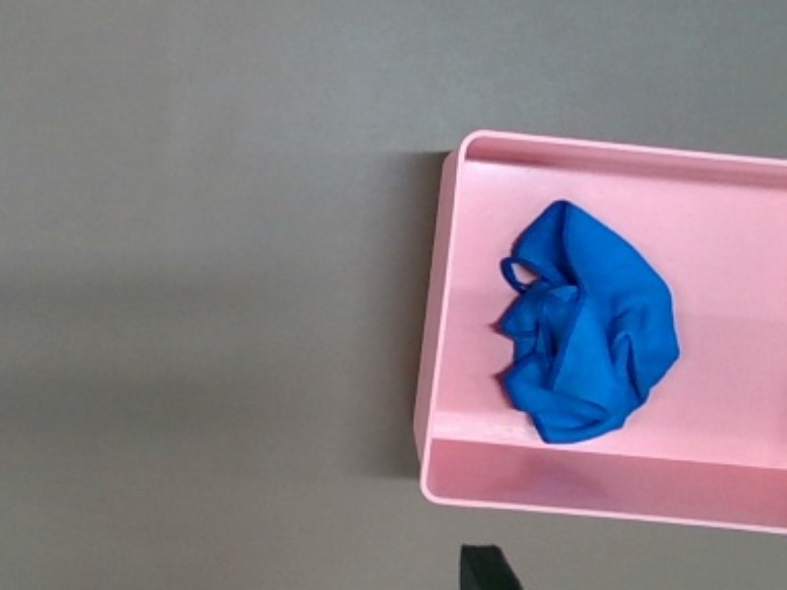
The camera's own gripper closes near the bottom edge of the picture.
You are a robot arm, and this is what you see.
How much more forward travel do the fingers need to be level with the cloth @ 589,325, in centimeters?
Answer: 38.4 cm
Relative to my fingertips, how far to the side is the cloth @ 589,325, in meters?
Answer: right: 0.231 m
